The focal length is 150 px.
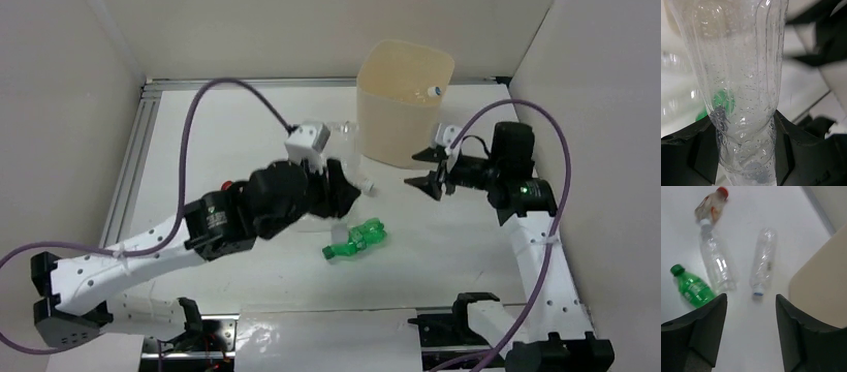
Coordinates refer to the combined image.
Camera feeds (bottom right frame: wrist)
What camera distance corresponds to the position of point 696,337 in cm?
7.6

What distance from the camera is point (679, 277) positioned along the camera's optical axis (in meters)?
0.367

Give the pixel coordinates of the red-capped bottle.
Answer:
(711, 205)

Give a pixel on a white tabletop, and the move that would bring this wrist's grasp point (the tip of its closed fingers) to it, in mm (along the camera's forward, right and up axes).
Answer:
[663,236], offset (285, -254, 139)

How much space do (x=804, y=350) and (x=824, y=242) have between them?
0.594 meters

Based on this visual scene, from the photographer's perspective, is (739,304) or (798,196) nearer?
(739,304)

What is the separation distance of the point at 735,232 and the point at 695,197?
18.6 cm

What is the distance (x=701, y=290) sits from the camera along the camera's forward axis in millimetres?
347

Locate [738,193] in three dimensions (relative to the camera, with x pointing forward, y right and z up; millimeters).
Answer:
(566, -57, 322)

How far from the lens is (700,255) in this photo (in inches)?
17.26

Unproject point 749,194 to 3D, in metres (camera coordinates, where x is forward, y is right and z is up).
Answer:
(0.576, -0.017, 0.324)

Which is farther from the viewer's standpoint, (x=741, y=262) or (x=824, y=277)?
(x=741, y=262)

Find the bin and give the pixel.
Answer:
[834,275]

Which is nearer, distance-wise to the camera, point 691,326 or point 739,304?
point 691,326

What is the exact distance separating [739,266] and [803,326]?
39.5 cm

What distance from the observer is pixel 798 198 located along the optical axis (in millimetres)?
631

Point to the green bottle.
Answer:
(693, 287)

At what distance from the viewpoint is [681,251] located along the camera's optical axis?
430 mm

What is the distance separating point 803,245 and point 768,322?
302mm

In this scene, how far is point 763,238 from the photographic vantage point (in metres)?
0.510

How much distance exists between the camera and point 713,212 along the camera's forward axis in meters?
0.465
